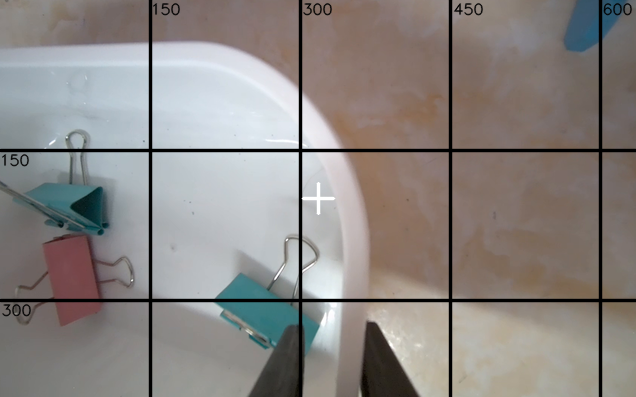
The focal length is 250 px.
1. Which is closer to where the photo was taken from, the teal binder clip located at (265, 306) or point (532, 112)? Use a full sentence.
When the teal binder clip located at (265, 306) and point (532, 112) are compared by distance to the camera, the closer is point (532, 112).
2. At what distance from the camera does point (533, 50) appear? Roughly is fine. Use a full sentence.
In this image, the depth of point (533, 50) is roughly 10 cm.
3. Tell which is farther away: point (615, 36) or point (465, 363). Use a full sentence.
Comparing how far point (615, 36) and point (465, 363) are from the camera, the farther is point (465, 363).
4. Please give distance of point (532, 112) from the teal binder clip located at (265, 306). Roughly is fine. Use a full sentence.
Measured in 3D, the distance from point (532, 112) to the teal binder clip located at (265, 306) is 15 cm.
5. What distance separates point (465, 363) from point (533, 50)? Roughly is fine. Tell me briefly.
Going straight from point (465, 363) to point (533, 50) covers 13 cm.
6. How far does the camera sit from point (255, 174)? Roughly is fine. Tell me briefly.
The distance between the lens and point (255, 174) is 14 cm.
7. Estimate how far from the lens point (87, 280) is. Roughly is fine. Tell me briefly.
The range from the camera to point (87, 280) is 18 cm.
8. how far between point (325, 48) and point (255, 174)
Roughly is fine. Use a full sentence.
Taking depth into account, point (325, 48) and point (255, 174) are 7 cm apart.
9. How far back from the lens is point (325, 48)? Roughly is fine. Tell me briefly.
The image puts point (325, 48) at a depth of 13 cm.
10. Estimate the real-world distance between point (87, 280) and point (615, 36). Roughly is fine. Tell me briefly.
Between point (87, 280) and point (615, 36), the distance is 30 cm.
